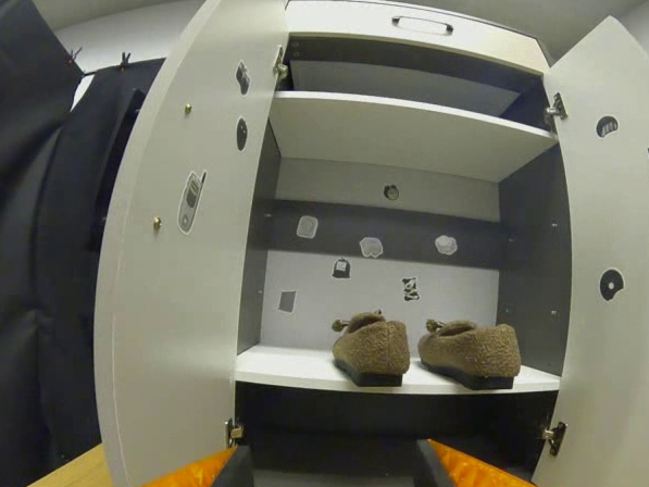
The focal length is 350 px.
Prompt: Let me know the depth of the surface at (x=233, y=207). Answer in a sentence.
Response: From the viewpoint of this photo, the surface at (x=233, y=207) is 35.1 centimetres away.

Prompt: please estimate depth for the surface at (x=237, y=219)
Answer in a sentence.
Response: Measured from the camera, the surface at (x=237, y=219) is 36.6 centimetres away.

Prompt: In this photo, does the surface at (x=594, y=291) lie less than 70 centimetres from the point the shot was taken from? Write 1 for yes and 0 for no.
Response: 1

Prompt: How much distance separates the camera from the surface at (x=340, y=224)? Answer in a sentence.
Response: From the lens, the surface at (x=340, y=224) is about 68.9 centimetres away.

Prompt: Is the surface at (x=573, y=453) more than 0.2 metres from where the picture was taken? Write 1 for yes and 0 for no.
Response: 1

